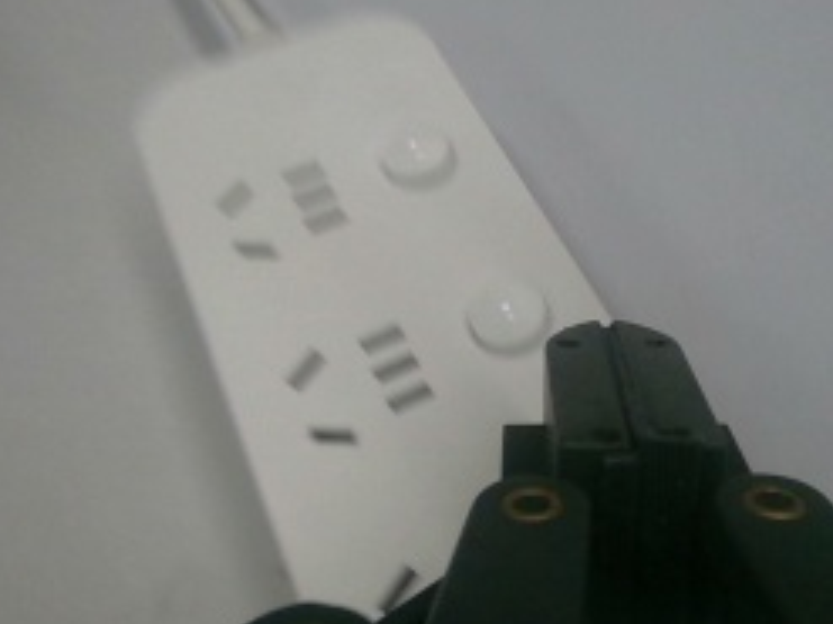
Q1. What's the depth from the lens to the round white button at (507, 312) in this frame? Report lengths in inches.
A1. That's 5.3in.

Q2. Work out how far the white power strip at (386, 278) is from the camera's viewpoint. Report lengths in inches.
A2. Its depth is about 5.4in.

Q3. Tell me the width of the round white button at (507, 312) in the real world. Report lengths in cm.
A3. It measures about 1.5cm.

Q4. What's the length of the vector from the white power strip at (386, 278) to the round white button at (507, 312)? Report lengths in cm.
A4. Estimated: 2.4cm.

